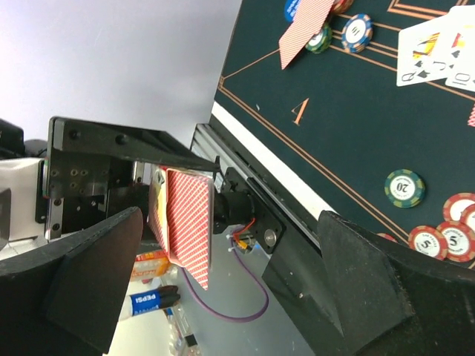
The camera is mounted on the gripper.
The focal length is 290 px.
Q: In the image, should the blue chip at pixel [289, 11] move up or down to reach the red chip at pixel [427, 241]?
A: Down
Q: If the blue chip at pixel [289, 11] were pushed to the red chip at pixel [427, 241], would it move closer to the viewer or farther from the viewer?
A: Closer
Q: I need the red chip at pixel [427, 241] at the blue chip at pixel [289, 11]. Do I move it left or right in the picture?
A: Left
